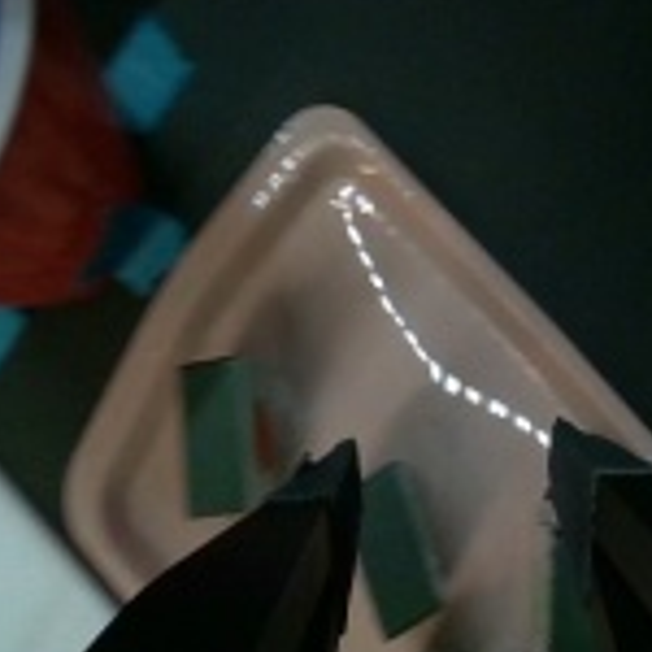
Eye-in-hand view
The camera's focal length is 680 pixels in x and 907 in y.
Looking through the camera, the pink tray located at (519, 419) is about 233 mm away.
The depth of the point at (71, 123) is 195 mm.
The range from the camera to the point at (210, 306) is 249 mm.
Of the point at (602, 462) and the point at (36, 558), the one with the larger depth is the point at (36, 558).
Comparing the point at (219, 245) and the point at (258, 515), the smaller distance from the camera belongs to the point at (258, 515).
